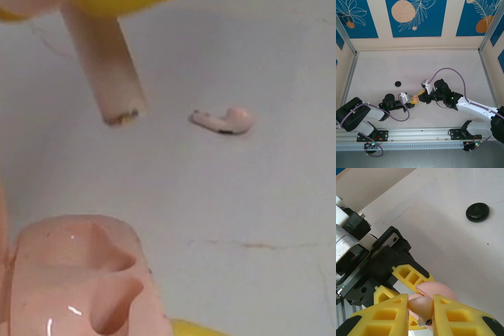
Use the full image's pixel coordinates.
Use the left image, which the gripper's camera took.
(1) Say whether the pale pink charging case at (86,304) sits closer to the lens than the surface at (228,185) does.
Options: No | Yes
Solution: Yes
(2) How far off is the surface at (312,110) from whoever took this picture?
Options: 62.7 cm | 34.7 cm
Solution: 34.7 cm
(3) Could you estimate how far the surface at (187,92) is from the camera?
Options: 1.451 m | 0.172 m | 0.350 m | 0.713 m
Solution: 0.350 m
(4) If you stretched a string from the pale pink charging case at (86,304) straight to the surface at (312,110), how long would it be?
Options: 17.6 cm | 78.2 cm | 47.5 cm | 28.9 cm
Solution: 28.9 cm
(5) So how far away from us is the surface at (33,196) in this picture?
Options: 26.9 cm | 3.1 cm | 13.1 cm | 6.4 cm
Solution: 26.9 cm
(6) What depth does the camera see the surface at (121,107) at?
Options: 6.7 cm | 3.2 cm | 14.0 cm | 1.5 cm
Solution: 6.7 cm
